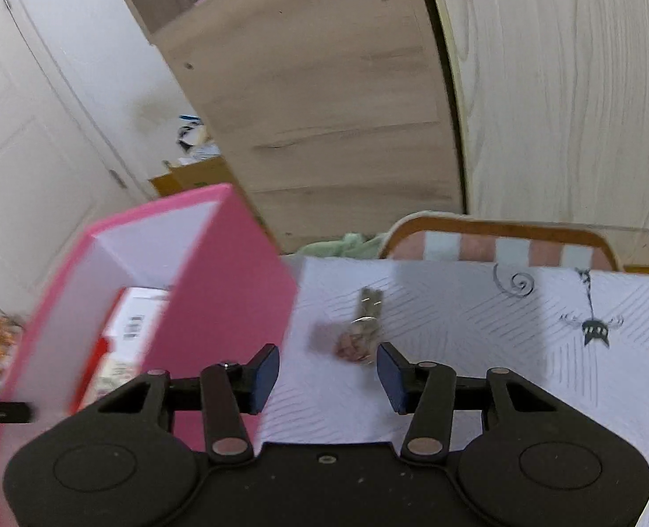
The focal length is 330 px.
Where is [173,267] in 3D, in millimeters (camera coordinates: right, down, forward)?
(-138, 2, 281)

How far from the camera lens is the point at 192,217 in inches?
8.85

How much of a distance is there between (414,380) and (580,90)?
43.9cm

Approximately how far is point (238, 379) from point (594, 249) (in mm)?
627

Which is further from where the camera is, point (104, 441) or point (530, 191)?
point (530, 191)

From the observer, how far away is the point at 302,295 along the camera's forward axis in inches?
10.32

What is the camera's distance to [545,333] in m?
0.168

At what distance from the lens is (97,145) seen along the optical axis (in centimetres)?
108.7

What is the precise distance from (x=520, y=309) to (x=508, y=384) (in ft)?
0.430

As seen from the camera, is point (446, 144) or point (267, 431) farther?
point (446, 144)

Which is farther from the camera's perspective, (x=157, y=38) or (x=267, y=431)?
(x=157, y=38)

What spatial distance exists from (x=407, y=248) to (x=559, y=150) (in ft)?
1.095

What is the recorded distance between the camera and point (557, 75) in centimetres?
28.4

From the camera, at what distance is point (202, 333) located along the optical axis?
0.513 ft

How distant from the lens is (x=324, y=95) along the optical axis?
0.461 metres

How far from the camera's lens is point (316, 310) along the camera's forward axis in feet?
0.811

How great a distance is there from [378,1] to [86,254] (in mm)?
448

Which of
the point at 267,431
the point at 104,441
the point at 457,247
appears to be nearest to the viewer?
the point at 104,441

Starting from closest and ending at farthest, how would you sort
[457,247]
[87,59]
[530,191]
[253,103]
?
[530,191] < [253,103] < [457,247] < [87,59]

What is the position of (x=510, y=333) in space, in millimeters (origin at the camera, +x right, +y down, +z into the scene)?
(115, 42, 177)

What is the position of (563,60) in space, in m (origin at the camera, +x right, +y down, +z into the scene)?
(0.289, -0.253, 0.264)

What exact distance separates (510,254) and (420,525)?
0.582 metres

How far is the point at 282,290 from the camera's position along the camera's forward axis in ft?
0.779
